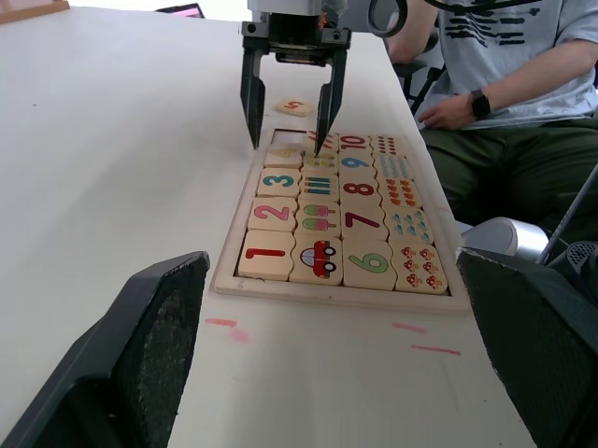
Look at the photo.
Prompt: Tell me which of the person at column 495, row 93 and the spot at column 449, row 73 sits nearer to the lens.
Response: person at column 495, row 93

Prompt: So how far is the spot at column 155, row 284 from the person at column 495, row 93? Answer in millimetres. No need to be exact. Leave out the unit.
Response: 992

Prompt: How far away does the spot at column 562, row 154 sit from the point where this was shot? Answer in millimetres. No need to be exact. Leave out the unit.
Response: 795

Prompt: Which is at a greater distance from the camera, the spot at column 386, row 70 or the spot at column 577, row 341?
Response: spot at column 386, row 70

